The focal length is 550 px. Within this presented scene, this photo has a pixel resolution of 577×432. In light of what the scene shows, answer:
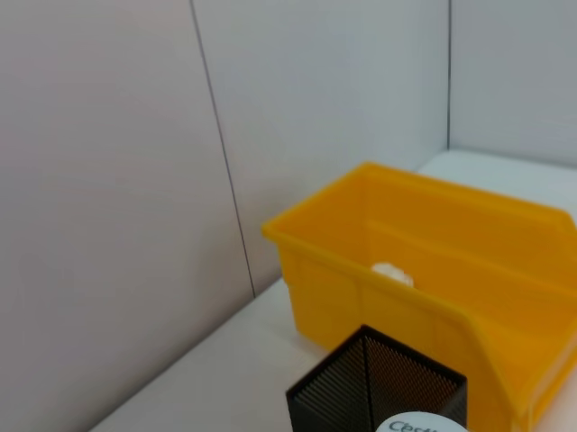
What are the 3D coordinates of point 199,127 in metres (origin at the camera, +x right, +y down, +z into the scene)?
(-0.070, -0.077, 0.463)

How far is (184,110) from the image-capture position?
1.465ft

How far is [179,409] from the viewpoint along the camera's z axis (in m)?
0.450

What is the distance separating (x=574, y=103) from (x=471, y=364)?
1.525 ft

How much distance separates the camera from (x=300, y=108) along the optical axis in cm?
55.0

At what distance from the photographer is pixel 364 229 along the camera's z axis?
1.744ft

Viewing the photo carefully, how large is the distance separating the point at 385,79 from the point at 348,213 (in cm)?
21.9

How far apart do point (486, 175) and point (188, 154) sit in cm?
42.7

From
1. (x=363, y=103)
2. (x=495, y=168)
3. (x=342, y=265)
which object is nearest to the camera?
(x=342, y=265)

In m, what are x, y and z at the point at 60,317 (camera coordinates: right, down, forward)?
(-0.165, 0.074, 0.413)

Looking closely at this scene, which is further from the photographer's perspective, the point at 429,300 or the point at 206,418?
the point at 206,418

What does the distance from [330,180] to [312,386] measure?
1.094ft

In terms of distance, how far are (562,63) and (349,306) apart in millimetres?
450

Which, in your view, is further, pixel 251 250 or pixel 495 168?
pixel 495 168

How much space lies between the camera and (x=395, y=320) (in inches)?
15.04

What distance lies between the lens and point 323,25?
54.2 cm

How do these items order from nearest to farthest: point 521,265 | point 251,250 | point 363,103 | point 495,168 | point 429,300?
point 429,300 < point 521,265 < point 251,250 < point 363,103 < point 495,168

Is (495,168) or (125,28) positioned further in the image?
(495,168)

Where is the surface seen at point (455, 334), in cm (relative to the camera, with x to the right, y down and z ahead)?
(10.7, 7.2, 34.3)

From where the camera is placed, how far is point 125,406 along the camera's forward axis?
460 millimetres

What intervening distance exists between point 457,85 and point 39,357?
2.015 ft

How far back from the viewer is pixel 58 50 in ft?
1.185

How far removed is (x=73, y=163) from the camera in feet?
1.277
